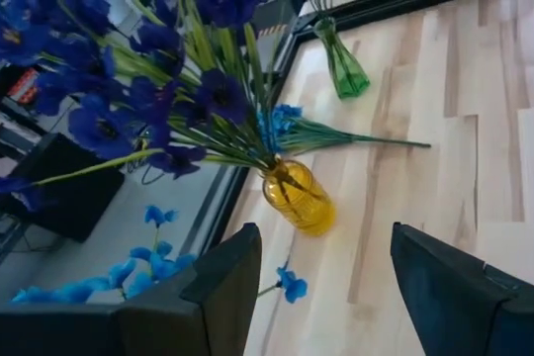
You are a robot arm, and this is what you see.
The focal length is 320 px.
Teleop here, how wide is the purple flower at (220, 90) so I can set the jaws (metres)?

0.031

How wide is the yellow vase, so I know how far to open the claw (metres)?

0.062

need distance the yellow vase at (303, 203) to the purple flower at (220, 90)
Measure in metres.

0.216

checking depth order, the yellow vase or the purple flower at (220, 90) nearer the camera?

purple flower

